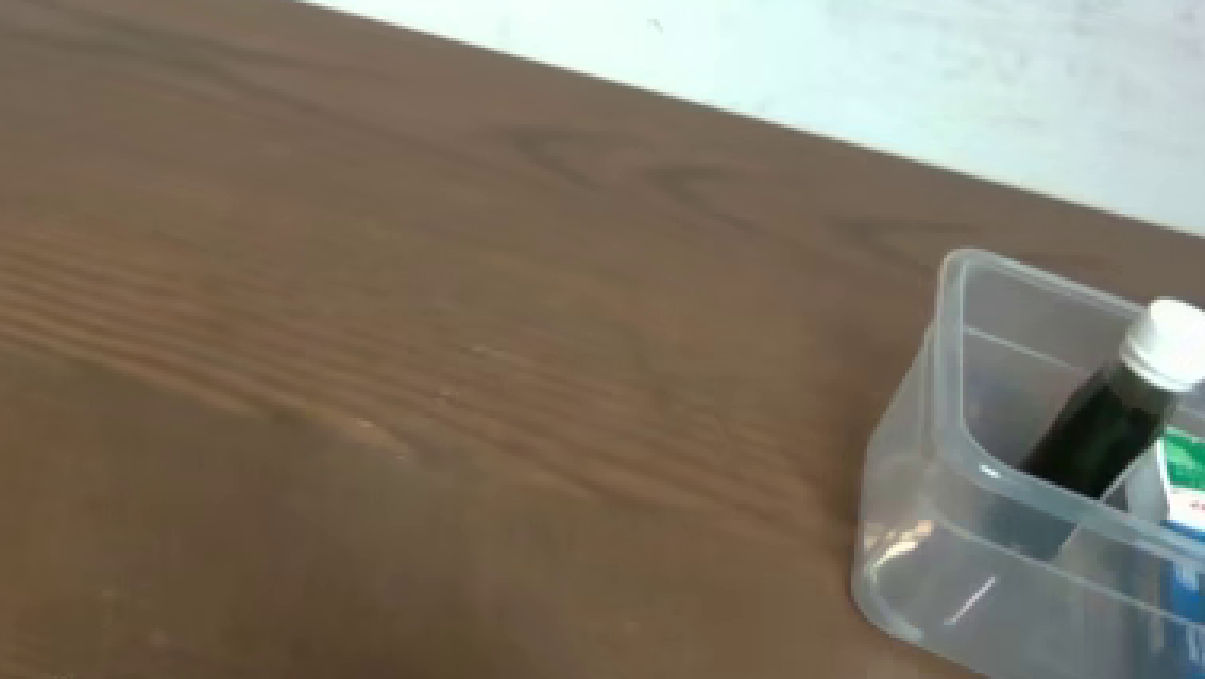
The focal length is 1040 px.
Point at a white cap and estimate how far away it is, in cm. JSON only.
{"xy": [1171, 349], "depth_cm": 36.0}
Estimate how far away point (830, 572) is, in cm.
40.7
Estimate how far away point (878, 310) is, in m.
0.543
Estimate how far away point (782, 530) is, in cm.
41.7
